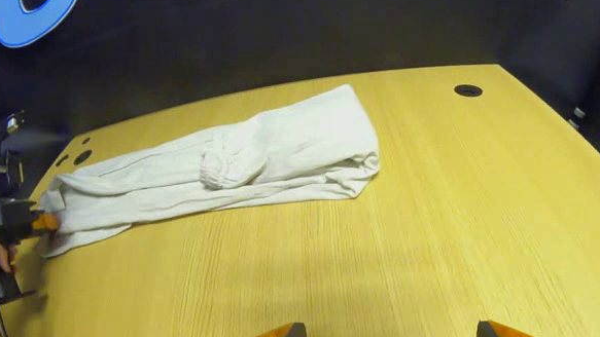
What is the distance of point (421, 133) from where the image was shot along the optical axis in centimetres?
48.1

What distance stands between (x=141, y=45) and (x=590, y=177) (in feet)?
2.70

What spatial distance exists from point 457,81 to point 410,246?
456 millimetres

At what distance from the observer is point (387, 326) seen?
0.841ft

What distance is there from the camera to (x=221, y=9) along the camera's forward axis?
1.731ft

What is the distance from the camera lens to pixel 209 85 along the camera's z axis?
673 millimetres

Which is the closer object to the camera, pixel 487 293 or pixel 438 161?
pixel 487 293

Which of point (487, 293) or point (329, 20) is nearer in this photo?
point (487, 293)

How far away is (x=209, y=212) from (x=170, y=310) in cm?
16.2

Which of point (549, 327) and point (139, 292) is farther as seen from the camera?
point (139, 292)

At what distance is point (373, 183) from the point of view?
415 millimetres

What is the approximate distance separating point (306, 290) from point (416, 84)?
1.637ft

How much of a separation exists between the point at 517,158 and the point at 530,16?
40.8 centimetres

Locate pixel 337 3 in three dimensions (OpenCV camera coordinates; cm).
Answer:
(4.6, -33.9, 52.6)

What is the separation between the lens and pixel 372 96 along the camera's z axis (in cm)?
60.1

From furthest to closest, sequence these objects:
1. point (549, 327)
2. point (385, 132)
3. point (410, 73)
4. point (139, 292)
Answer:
point (410, 73)
point (385, 132)
point (139, 292)
point (549, 327)

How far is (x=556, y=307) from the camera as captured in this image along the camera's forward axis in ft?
0.70

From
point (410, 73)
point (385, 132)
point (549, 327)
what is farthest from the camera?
point (410, 73)

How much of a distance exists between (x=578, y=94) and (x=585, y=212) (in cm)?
49.5

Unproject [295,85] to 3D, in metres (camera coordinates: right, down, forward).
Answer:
(-0.015, -0.196, 0.674)

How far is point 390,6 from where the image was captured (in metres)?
0.53

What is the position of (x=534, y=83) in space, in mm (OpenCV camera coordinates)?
(530, -243, 604)

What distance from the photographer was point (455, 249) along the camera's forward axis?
11.97 inches
